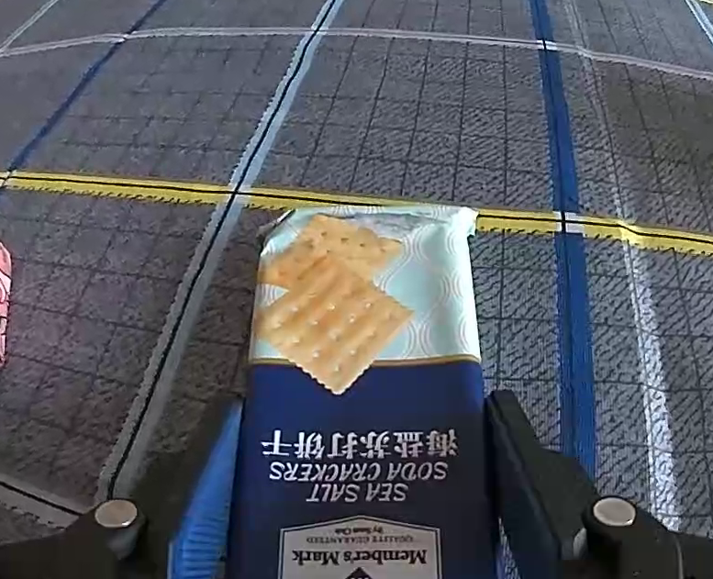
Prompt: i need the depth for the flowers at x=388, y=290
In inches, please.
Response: This photo doesn't show any flowers.

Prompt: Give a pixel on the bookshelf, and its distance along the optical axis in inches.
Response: I don't see a bookshelf.

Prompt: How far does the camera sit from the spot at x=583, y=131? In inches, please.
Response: 7.4 inches

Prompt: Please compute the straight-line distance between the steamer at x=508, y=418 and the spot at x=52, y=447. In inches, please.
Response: No steamer in view, so I can't say.

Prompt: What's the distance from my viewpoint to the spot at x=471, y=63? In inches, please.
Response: 8.6 inches

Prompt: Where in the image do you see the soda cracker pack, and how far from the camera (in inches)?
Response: x=369, y=447, 4.2 inches

